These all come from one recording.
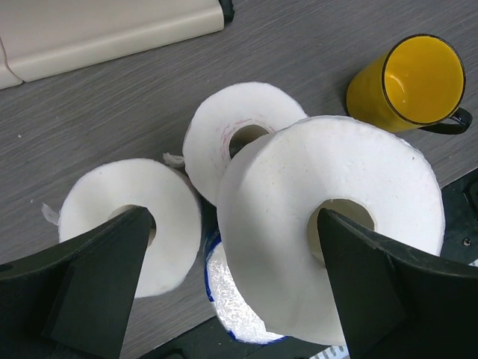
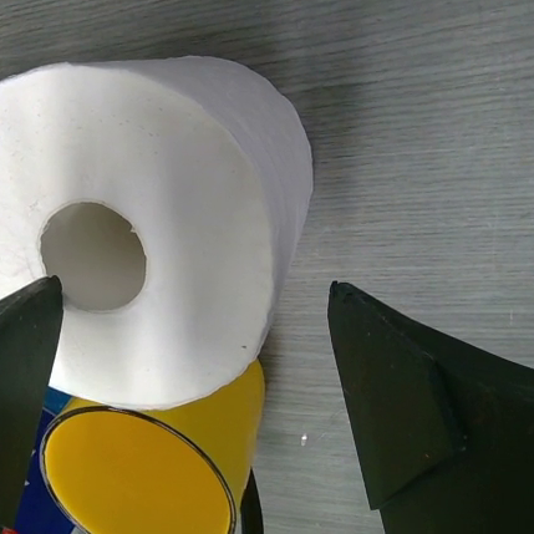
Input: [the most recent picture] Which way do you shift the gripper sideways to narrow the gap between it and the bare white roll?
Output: left
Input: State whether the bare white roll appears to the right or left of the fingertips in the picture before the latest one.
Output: right
